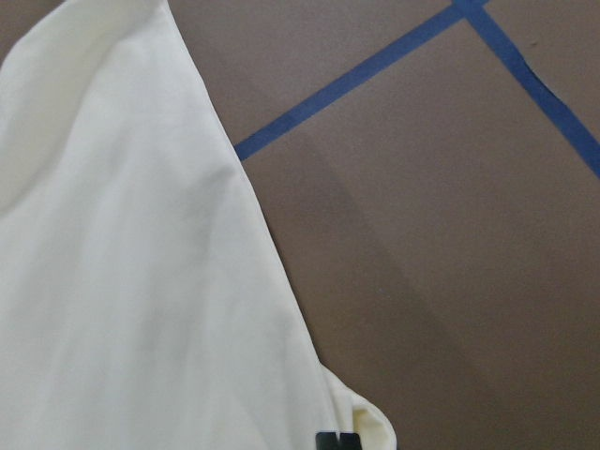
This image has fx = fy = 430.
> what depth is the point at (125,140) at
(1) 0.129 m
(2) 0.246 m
(2)
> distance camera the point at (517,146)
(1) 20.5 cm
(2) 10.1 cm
(1)
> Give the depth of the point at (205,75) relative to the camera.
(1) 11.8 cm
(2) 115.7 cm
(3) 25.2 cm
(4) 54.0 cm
(3)
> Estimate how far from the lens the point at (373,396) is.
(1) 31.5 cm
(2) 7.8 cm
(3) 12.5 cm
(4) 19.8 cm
(4)
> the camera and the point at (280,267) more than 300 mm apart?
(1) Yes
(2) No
(2)
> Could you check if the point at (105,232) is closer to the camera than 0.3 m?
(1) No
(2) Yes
(2)
